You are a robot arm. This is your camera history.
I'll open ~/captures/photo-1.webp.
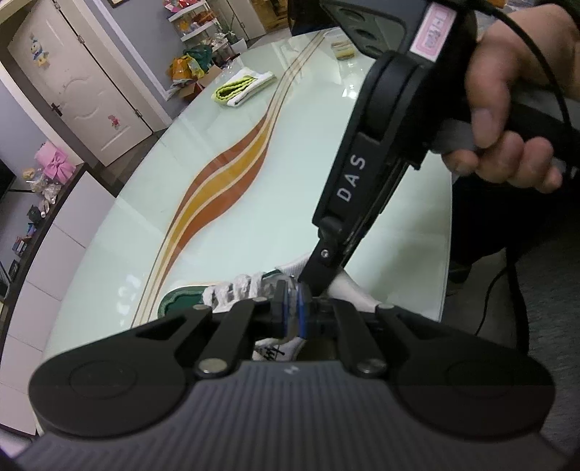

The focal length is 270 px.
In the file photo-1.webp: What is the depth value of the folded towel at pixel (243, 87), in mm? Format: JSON {"value_mm": 539}
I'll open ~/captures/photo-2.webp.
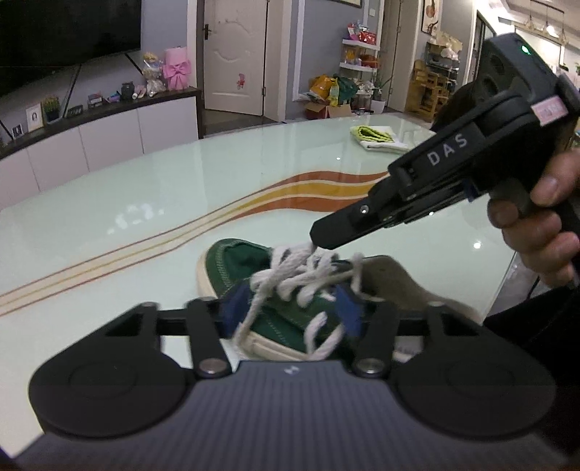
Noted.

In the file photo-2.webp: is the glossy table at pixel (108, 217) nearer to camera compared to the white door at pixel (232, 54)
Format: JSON {"value": true}
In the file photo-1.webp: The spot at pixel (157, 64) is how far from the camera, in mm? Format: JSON {"value_mm": 1849}
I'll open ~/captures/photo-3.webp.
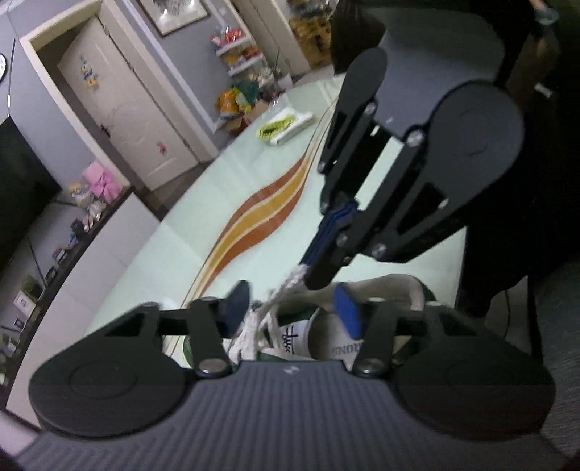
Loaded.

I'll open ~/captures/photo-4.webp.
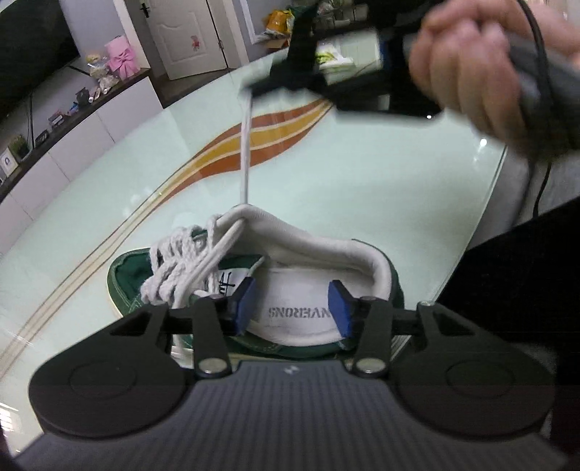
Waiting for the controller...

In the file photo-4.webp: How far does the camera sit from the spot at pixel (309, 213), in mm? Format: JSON {"value_mm": 268}
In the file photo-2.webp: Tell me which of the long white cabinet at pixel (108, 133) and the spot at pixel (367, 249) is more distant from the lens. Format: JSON {"value": "long white cabinet at pixel (108, 133)"}
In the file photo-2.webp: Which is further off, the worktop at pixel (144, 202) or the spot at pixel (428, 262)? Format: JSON {"value": "worktop at pixel (144, 202)"}
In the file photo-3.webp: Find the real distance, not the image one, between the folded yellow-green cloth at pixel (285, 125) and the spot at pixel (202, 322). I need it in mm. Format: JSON {"value_mm": 607}
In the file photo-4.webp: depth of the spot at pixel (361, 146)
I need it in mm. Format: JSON {"value_mm": 325}
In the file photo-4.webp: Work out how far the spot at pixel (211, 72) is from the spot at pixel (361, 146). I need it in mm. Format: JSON {"value_mm": 2518}
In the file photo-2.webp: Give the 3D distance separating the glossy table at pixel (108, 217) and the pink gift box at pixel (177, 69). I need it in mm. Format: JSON {"value_mm": 1547}
